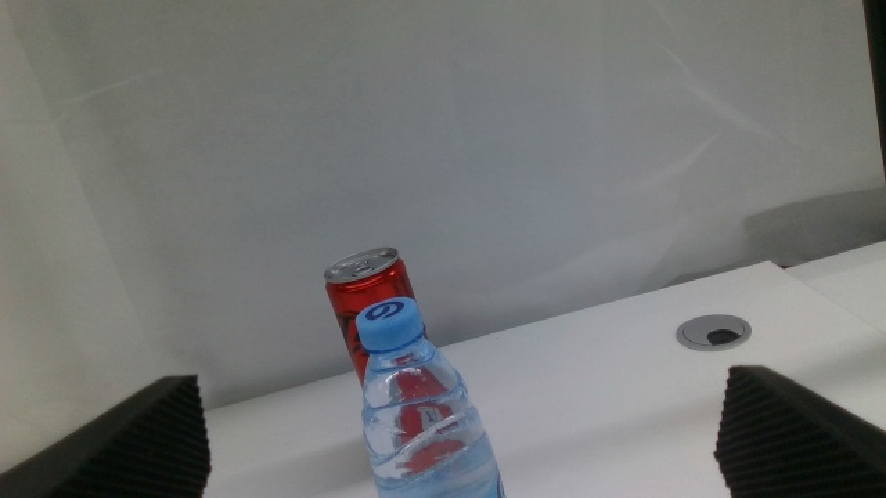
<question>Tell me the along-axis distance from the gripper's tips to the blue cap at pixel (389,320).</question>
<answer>about 0.164 meters</answer>
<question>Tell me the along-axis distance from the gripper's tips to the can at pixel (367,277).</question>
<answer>about 0.283 meters</answer>
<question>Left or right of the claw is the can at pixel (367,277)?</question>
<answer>left</answer>
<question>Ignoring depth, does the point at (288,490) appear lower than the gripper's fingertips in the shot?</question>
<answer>yes</answer>
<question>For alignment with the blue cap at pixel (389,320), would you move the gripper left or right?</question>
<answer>left</answer>
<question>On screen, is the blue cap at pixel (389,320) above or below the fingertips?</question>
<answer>above</answer>
